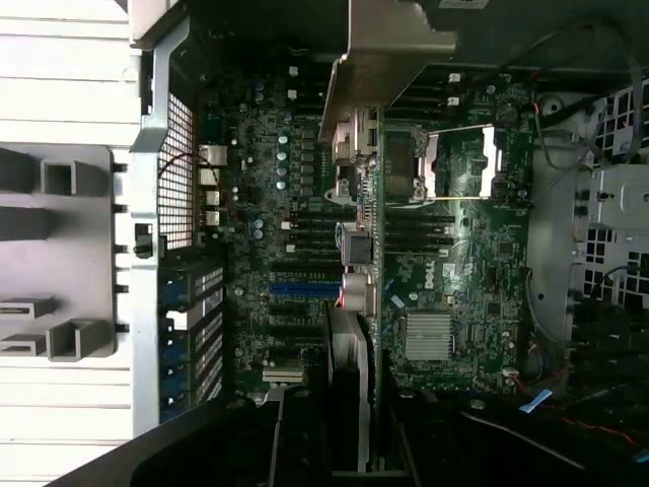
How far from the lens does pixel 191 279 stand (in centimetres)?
27.2

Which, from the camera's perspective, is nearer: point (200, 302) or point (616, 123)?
point (200, 302)

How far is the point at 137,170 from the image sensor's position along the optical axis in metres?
0.221

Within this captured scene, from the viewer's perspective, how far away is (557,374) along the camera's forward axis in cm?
38.1

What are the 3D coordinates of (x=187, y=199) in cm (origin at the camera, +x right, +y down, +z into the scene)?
(-10.9, -3.9, 32.0)

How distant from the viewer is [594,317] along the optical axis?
0.313 meters

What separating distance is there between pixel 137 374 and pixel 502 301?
0.318 m

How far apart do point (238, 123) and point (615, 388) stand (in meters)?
0.385

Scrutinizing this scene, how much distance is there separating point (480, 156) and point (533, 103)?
0.213ft

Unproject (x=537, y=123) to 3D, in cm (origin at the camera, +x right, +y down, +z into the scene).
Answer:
(19.1, -11.2, 35.2)

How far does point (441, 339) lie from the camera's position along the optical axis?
378 mm

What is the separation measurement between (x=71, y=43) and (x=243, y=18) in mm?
210

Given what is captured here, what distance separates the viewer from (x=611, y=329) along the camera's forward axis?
308mm

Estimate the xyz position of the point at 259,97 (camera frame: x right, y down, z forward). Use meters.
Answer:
(-0.058, -0.136, 0.359)

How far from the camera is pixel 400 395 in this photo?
0.370 ft

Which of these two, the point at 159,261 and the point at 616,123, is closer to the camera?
the point at 159,261

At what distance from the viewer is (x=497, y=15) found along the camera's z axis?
0.274 metres

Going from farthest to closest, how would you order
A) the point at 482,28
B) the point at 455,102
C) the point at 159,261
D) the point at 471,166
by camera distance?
the point at 471,166, the point at 455,102, the point at 482,28, the point at 159,261

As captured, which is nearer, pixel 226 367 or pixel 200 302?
pixel 200 302

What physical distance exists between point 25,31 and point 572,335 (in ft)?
1.882

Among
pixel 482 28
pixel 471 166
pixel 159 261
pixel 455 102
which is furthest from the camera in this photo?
pixel 471 166

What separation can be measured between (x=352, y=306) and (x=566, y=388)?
0.303 metres

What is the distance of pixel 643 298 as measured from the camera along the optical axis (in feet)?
1.049
